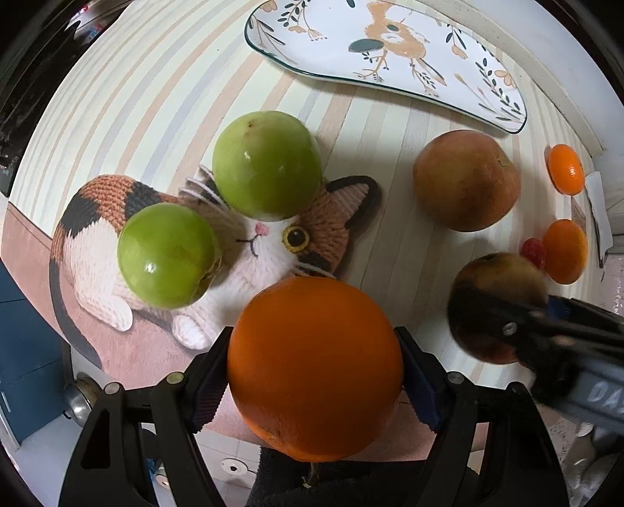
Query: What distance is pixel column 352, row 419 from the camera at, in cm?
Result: Roughly 7.0 cm
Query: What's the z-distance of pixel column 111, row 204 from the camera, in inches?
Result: Roughly 5.1 in
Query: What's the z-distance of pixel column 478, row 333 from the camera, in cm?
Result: Roughly 9.3 cm
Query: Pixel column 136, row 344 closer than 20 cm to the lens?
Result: Yes
